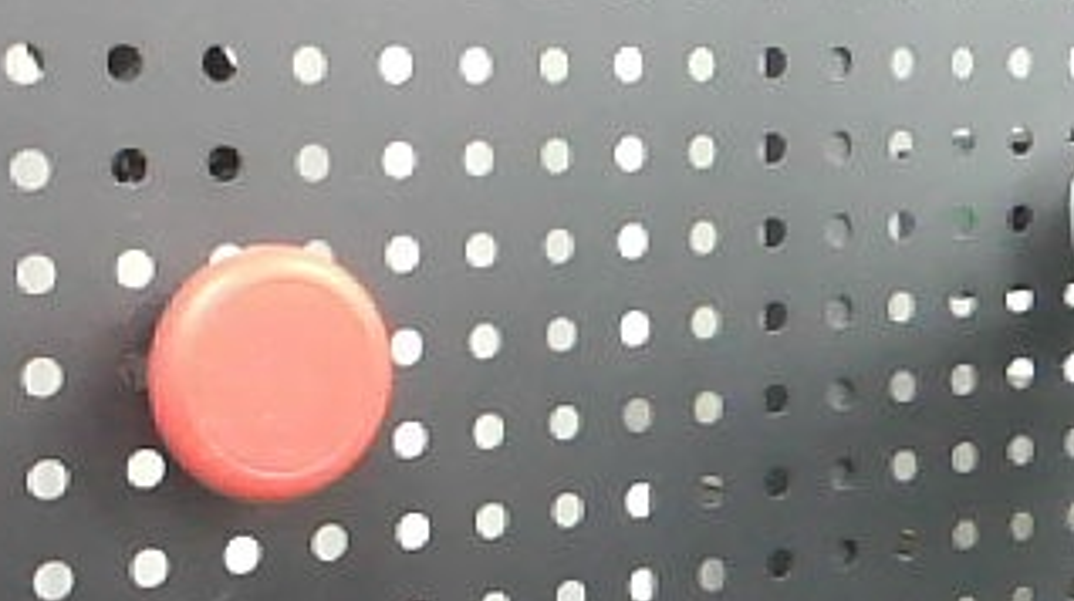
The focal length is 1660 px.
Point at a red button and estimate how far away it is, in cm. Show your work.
Position in the image: (268, 369)
Edge pixels: (270, 248), (270, 498)
Size in the image = 498 - 248 = 250 px
Actual size ≈ 3.9 cm
Depth = focal length × actual size / size in the image = 1660 × 3.9 / 250 = 25.9 cm
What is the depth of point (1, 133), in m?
0.25
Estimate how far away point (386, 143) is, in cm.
28.0
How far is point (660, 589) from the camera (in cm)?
31.4
